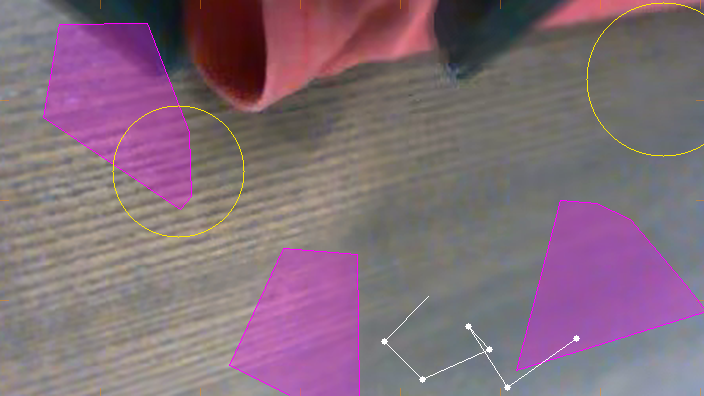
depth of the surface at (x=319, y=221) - 125 mm.
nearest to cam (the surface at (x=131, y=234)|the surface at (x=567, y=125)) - The surface at (x=131, y=234).
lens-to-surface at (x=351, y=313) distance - 138 mm.
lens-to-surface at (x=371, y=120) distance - 121 mm.
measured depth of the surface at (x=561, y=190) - 147 mm.
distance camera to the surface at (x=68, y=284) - 110 mm.
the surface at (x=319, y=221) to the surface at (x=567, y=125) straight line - 72 mm.
